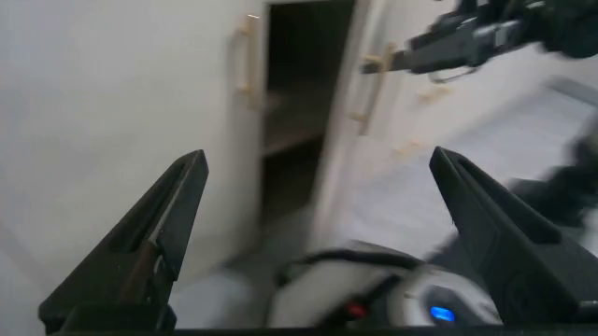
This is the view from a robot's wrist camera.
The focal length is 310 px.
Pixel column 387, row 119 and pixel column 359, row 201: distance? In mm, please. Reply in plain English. Straight line: 310 millimetres.
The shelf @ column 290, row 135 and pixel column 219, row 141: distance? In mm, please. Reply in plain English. Straight line: 176 millimetres.
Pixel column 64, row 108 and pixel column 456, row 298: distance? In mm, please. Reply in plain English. Straight line: 544 millimetres.
